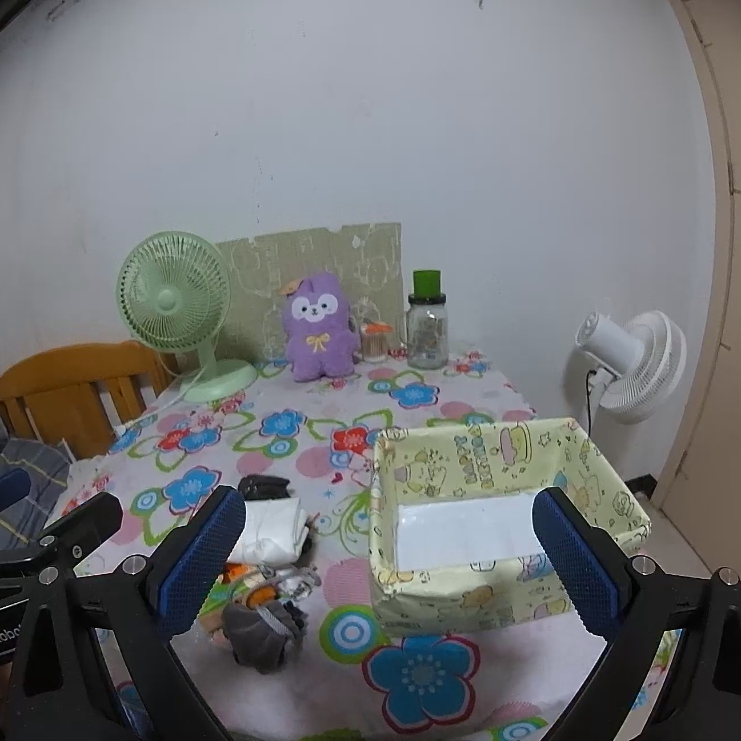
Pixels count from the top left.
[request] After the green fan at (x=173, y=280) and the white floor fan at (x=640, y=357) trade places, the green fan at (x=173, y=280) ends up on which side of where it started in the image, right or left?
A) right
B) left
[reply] A
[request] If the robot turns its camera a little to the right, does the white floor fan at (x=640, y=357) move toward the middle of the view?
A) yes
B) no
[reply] A
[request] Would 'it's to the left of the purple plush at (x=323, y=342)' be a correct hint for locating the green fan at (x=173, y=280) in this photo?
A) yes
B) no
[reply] A
